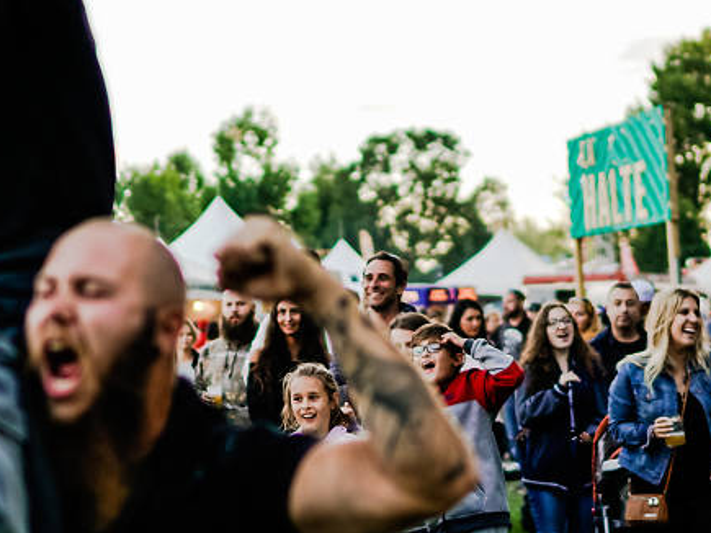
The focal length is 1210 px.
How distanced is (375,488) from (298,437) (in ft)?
1.93

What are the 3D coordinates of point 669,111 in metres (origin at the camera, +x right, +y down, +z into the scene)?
(3.76, -1.85, 14.69)

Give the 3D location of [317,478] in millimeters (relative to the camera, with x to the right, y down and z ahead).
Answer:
(-68, 381, 2181)

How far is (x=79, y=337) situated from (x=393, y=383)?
56 cm

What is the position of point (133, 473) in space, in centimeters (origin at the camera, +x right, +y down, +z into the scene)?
(-40, 37, 217)

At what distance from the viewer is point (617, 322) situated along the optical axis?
10.2 metres

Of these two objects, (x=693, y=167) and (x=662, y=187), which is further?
(x=693, y=167)

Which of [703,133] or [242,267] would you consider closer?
[242,267]

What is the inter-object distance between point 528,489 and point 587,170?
7.88 m

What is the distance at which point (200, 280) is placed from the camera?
30277 mm

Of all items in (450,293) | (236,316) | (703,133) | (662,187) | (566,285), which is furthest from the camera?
(703,133)

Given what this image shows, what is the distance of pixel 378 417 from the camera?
6.96 feet

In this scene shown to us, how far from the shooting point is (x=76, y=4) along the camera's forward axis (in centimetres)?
229

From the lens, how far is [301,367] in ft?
23.5

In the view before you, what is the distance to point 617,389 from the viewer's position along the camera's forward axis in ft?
27.0

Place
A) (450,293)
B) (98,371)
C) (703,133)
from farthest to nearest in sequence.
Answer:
(703,133), (450,293), (98,371)

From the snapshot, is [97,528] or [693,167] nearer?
[97,528]

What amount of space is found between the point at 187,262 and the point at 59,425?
2365 cm

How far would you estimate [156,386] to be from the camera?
213 cm

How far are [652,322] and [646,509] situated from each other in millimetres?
1313

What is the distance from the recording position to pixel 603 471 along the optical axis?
8197mm

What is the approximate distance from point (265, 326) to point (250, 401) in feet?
1.74

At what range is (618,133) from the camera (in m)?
16.1
